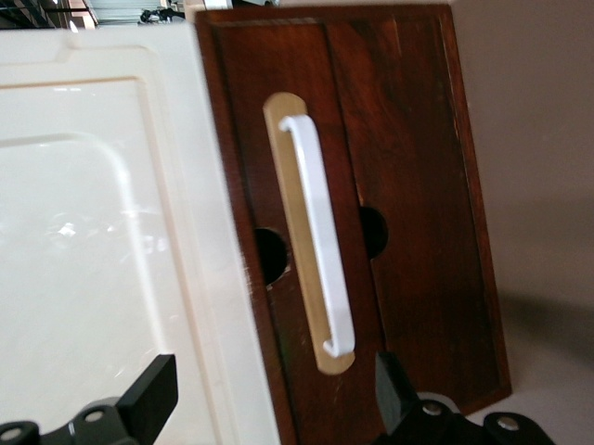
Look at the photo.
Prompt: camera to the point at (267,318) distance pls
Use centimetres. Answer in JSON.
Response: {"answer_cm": 25.7}

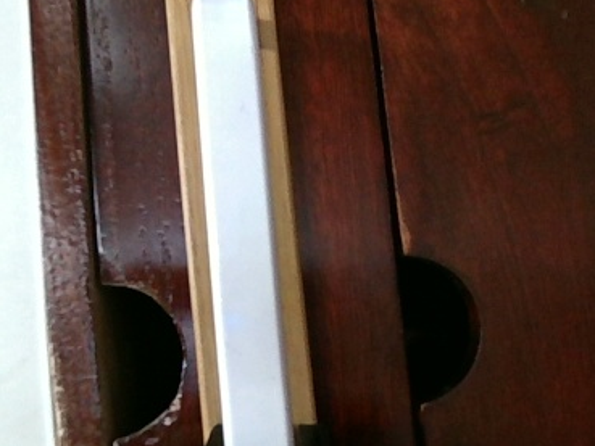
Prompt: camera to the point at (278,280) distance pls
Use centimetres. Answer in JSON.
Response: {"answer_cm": 14.3}

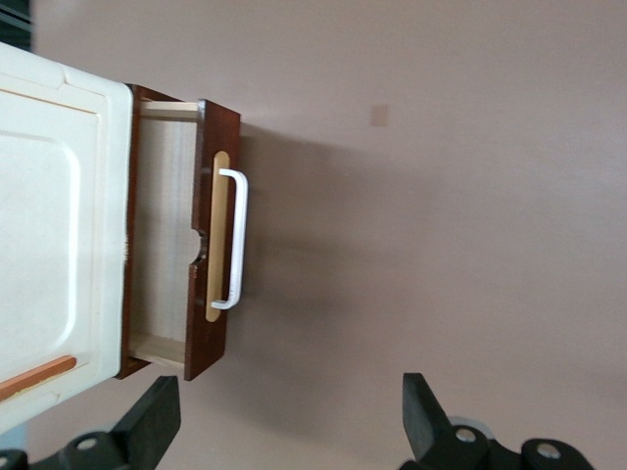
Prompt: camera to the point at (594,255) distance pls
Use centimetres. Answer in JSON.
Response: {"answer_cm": 45.5}

